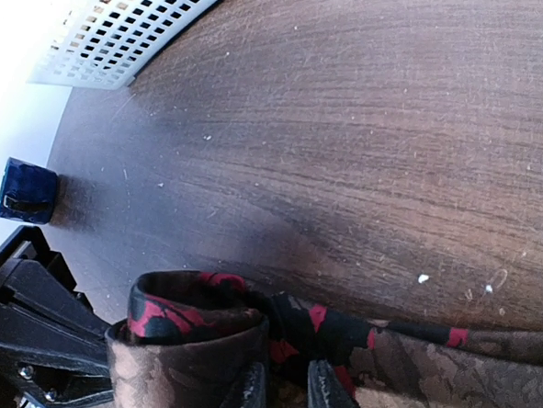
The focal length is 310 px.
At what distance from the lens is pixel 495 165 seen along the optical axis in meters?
0.08

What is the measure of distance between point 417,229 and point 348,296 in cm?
3.3

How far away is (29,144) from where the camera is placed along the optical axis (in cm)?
48.5

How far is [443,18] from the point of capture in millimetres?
98

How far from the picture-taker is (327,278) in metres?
0.11

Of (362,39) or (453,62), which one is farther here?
(362,39)

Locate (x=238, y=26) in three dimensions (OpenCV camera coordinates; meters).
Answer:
(-0.022, -0.116, 0.181)

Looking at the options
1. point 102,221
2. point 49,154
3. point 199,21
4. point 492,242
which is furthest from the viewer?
point 49,154

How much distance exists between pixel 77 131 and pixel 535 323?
49.3 cm

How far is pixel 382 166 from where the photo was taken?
10.4cm

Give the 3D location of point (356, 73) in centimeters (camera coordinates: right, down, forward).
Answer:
(3.5, -5.5, 11.9)

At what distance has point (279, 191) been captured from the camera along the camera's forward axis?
130 millimetres

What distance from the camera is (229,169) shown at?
153mm

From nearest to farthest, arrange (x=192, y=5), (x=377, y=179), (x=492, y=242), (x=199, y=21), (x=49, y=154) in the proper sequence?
(x=492, y=242) → (x=377, y=179) → (x=192, y=5) → (x=199, y=21) → (x=49, y=154)

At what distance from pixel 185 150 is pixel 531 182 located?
17.3 centimetres

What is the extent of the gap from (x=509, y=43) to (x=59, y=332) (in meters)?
0.20

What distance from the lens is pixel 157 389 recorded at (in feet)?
0.21

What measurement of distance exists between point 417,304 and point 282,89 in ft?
0.36

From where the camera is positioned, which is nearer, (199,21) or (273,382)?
(273,382)

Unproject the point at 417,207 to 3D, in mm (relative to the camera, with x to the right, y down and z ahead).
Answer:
(47, 1, 94)

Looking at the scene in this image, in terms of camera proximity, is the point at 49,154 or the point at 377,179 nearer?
the point at 377,179

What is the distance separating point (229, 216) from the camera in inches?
5.75

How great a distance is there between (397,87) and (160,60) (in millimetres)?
217
